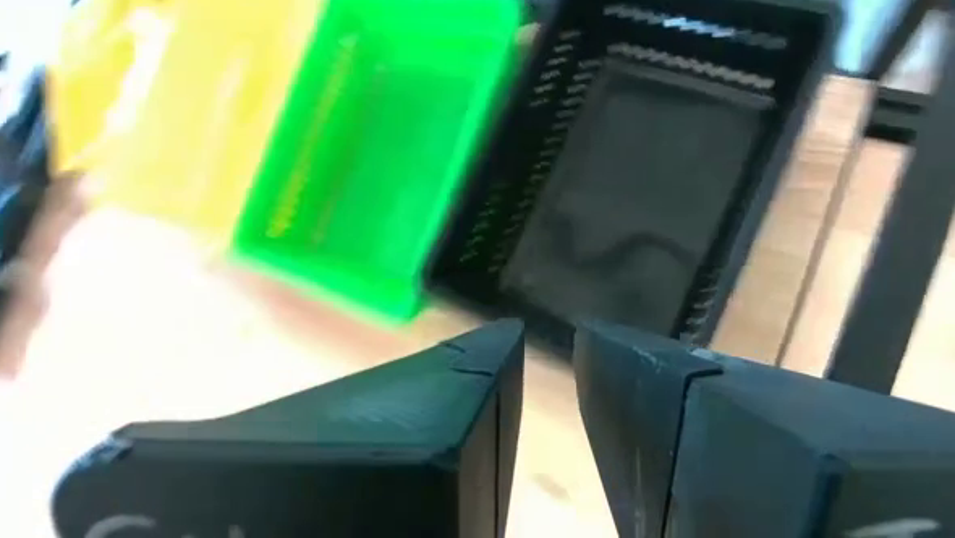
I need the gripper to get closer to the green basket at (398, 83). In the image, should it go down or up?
up
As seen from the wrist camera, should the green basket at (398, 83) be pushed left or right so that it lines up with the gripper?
right
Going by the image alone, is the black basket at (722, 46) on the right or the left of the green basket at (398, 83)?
right
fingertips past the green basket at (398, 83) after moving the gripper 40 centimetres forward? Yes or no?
yes
